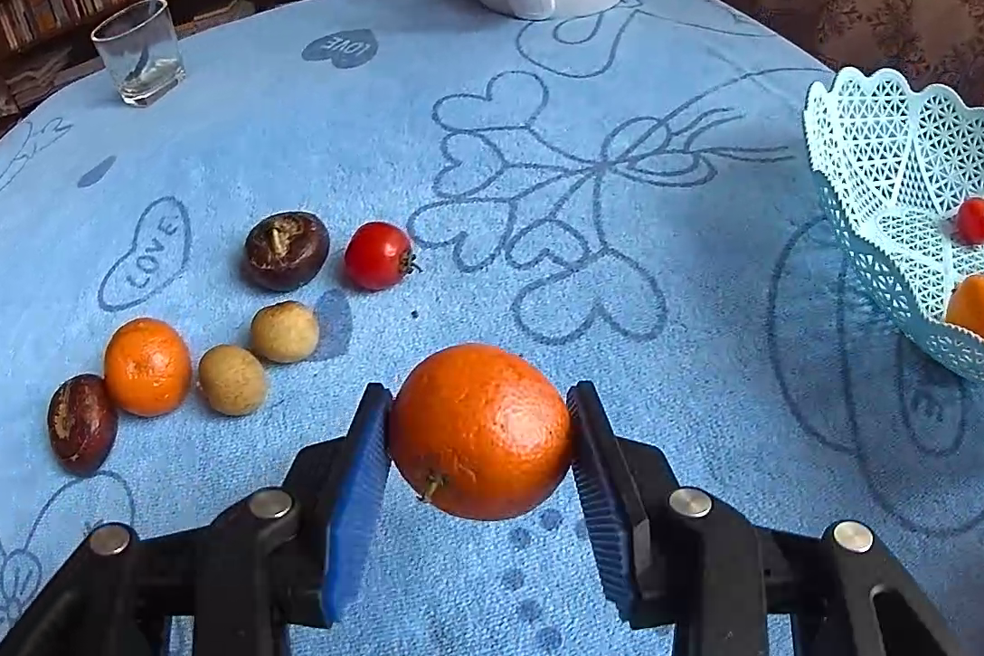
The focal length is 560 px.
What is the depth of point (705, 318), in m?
0.212
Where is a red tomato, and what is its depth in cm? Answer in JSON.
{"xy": [379, 254], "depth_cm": 22.9}
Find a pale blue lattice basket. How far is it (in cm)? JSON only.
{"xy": [891, 164], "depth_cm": 25.2}
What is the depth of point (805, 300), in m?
0.212
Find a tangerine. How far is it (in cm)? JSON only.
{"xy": [146, 367], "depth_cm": 18.6}
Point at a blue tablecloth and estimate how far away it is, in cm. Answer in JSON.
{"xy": [666, 291], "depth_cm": 22.4}
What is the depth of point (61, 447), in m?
0.169
